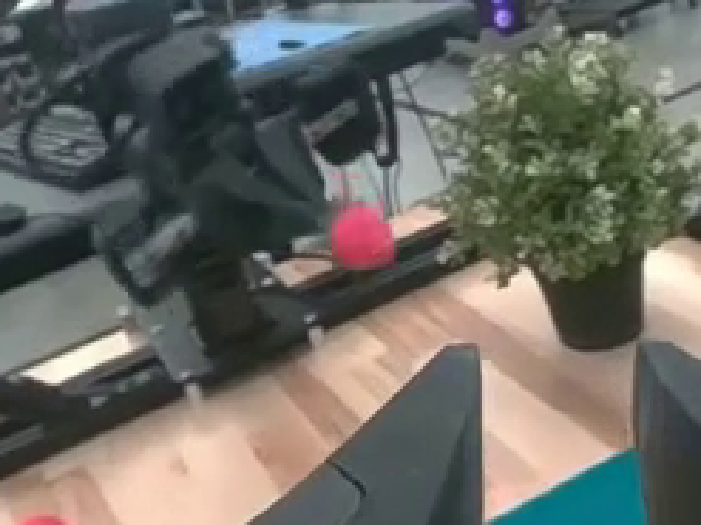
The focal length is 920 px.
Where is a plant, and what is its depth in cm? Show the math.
Location: (571, 188)
Opposite edges: (452, 158), (696, 158)
Apparent span = 696 - 452 = 244 px
Physical span ≈ 15.9 cm
Depth = focal length * physical span / apparent span = 920 * 15.9 / 244 = 60.0 cm
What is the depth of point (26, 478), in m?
0.680
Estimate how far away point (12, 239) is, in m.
1.013
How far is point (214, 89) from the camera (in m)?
0.527
